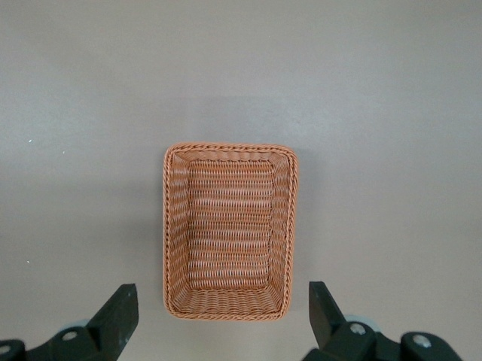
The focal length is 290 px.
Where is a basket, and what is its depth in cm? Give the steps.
Location: (230, 193)
Edge pixels: (230, 144), (230, 319)
Size in the image = 319 - 144 = 175 px
Physical size: about 33.7 cm
Depth = focal length * physical size / size in the image = 290 * 33.7 / 175 = 55.8 cm
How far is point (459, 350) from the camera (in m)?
0.631
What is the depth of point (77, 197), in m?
0.590
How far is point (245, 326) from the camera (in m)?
0.622
